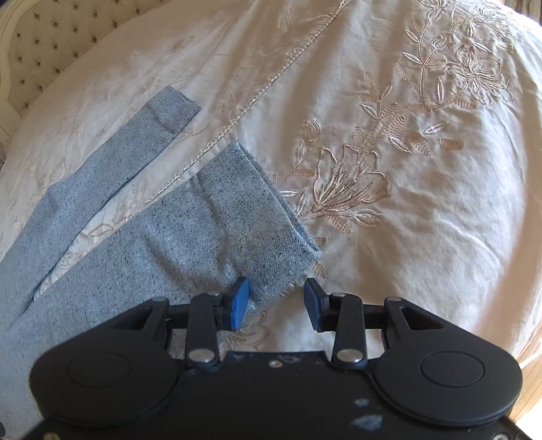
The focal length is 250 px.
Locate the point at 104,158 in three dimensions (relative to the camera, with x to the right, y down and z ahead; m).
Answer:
(-0.260, -0.102, 0.307)

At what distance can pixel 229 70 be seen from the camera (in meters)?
0.283

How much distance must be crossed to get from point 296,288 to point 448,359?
10.0cm

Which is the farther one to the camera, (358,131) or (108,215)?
(108,215)

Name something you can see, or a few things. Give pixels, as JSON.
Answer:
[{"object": "tufted headboard", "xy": [50, 44]}]

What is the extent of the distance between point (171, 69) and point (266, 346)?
48.7 centimetres

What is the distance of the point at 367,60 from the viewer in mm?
177

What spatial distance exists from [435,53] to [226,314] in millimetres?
238

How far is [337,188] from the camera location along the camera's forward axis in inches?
7.04

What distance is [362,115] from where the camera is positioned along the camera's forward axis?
0.578 feet

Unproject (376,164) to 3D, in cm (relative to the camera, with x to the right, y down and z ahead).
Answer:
(7.2, -4.4, 16.6)

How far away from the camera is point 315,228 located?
0.595ft

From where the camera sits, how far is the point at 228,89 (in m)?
0.267

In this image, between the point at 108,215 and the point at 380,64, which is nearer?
the point at 380,64

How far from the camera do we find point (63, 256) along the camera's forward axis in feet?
0.791

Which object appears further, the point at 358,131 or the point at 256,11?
the point at 256,11

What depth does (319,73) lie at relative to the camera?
200mm

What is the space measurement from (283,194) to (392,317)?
0.139m
